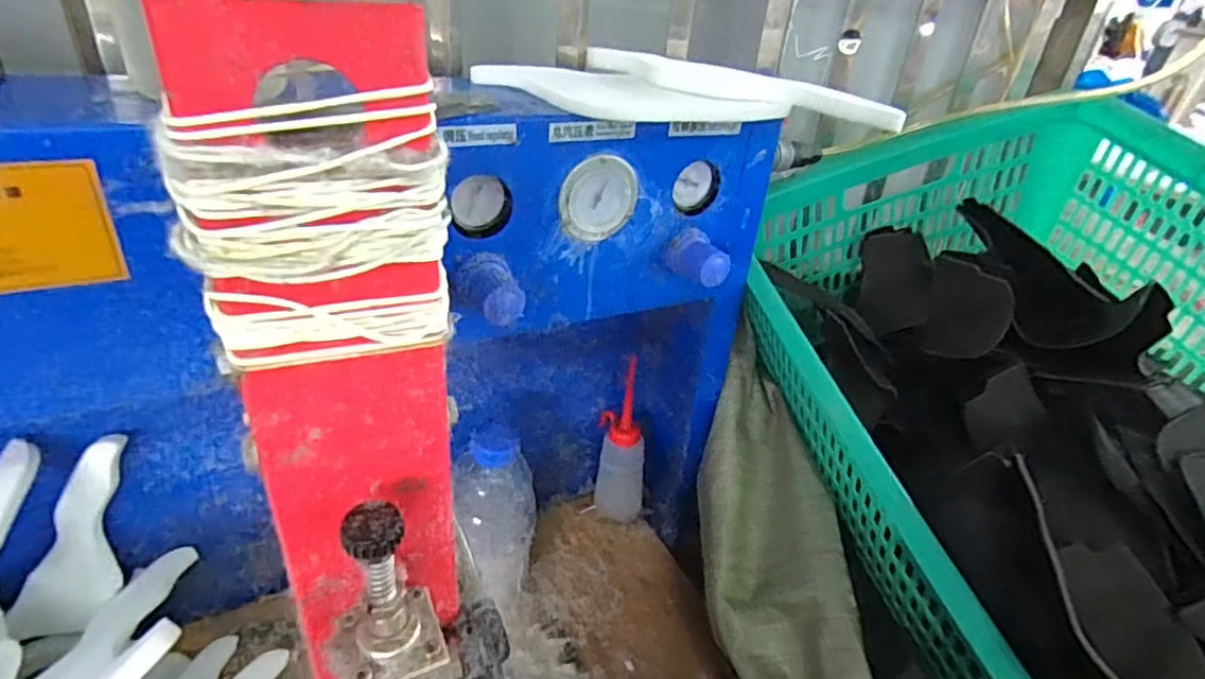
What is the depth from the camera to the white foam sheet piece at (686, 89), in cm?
45.3
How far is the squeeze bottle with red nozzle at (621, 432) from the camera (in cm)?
68.4
